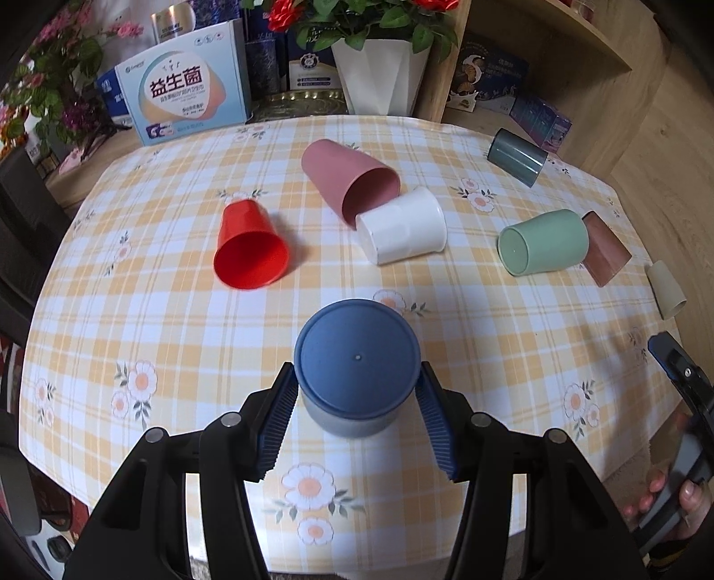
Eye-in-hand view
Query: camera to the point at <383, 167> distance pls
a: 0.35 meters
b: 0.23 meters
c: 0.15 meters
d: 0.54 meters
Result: b
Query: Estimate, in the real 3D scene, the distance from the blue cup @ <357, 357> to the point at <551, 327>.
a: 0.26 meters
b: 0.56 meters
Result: a
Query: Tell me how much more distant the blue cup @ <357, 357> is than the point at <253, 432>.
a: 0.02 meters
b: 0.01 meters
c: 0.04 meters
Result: c
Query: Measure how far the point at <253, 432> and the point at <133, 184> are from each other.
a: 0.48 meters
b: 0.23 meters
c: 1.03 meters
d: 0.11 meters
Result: a
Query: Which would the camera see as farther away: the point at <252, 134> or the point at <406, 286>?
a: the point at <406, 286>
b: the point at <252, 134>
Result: b
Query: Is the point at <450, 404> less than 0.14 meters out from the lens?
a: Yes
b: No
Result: a
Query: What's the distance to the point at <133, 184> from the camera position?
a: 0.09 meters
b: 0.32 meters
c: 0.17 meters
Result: b
